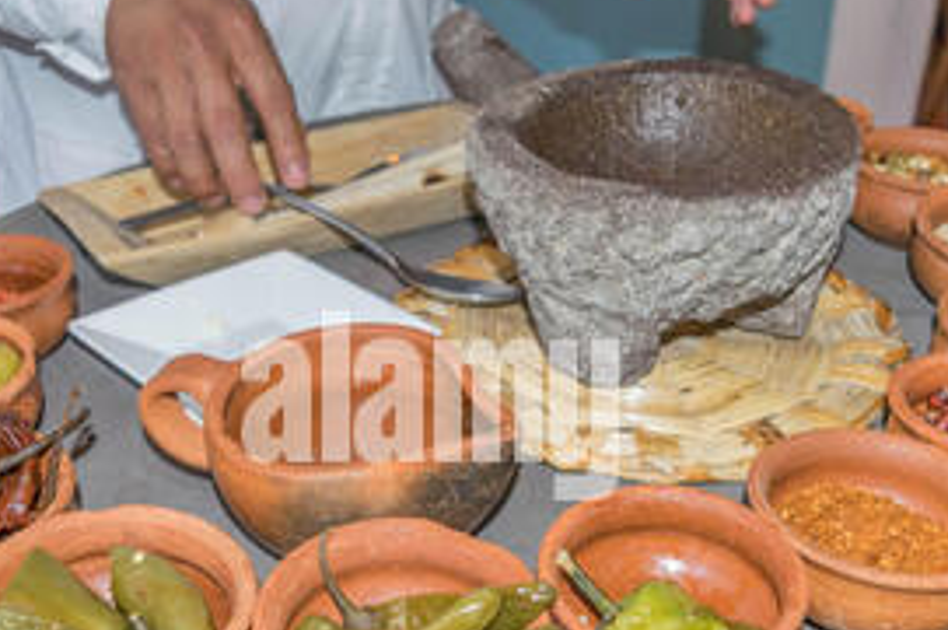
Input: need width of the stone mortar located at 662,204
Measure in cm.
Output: 18.4
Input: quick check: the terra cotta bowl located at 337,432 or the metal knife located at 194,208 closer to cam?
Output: terra cotta bowl
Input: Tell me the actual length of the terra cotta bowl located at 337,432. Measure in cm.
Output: 17.4
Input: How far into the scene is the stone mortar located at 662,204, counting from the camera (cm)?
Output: 89.2
